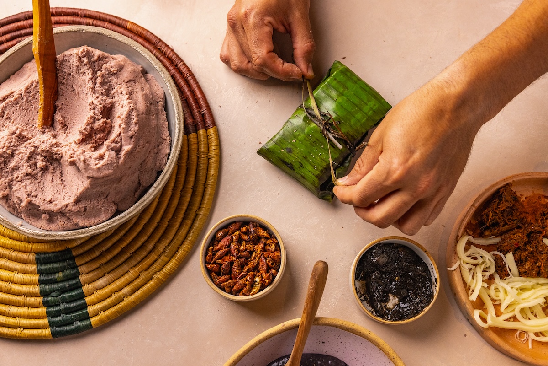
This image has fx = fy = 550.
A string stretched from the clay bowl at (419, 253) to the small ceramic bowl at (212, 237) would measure 19 cm.
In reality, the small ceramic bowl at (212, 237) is 8 cm wide.
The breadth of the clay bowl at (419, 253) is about 8 cm.
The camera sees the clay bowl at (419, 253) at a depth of 51 cm.
